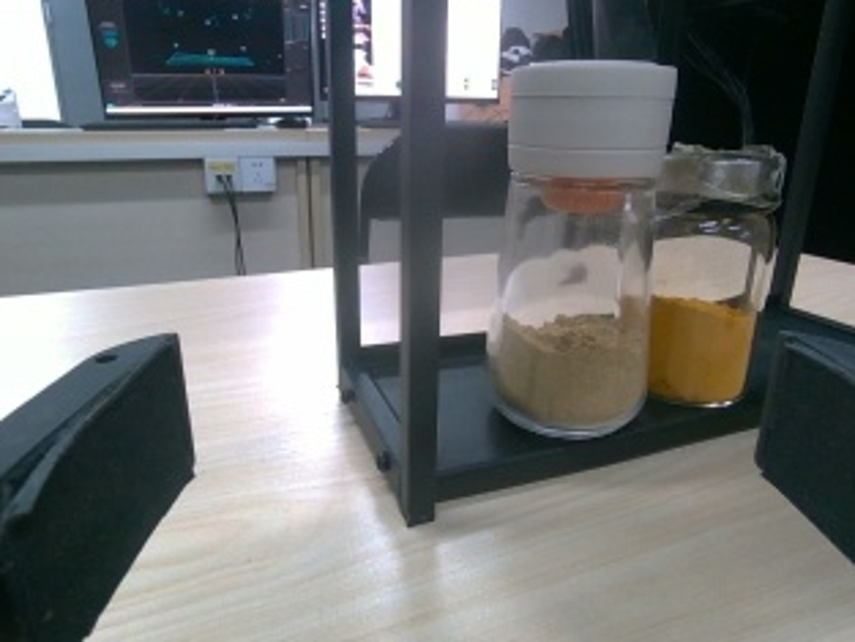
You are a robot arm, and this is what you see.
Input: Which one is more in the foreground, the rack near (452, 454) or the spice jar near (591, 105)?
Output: It's the spice jar.
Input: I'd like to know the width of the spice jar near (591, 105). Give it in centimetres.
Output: Something like 6.0 centimetres.
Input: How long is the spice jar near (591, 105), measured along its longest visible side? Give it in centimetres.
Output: My estimate is 14.9 centimetres.
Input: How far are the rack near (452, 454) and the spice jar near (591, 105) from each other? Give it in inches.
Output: ~5.9 inches
